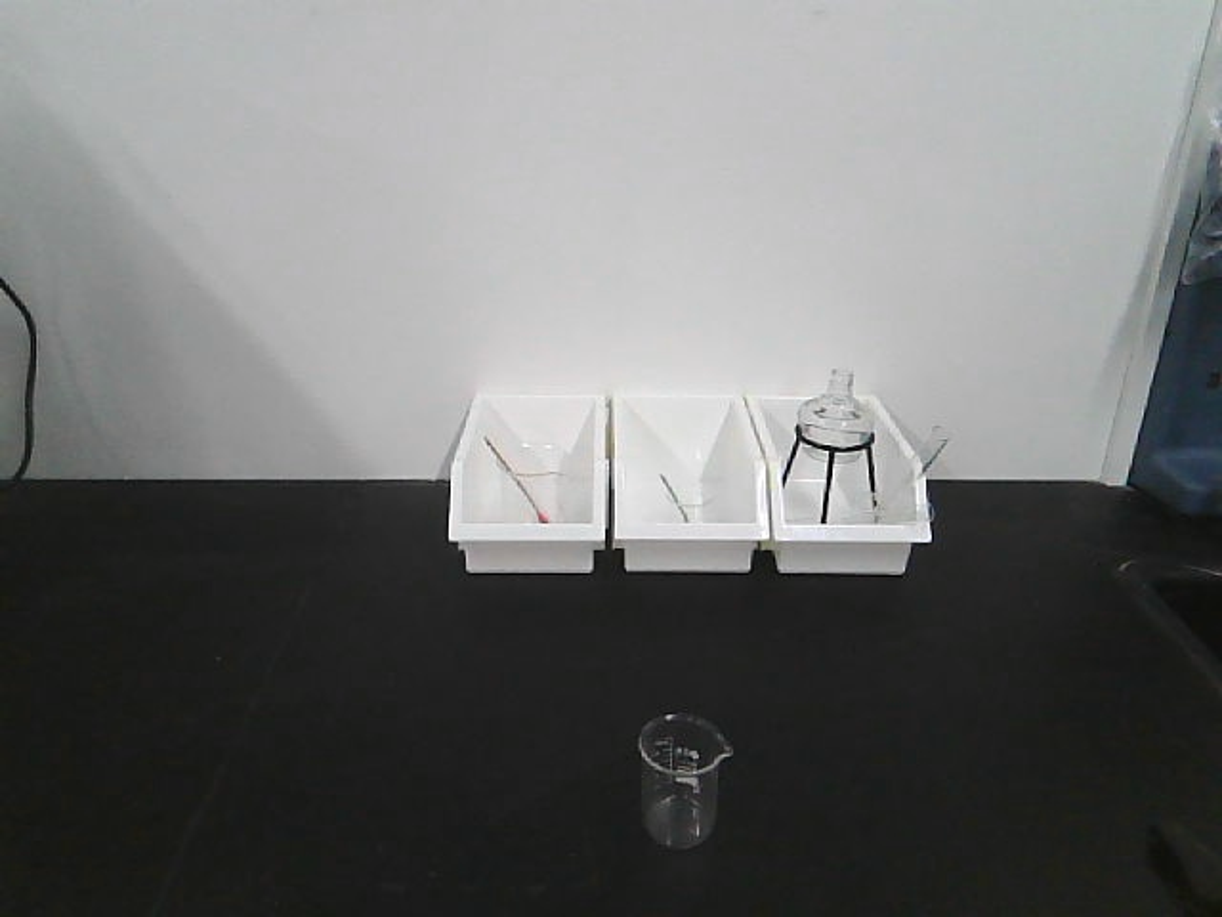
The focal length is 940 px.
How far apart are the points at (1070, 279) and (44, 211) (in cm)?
112.6
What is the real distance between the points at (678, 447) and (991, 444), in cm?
38.5
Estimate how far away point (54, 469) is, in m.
1.135
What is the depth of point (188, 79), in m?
0.968
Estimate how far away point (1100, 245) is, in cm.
104.1
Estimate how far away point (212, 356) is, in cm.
109.5
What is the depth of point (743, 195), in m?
1.014
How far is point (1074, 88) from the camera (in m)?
0.971
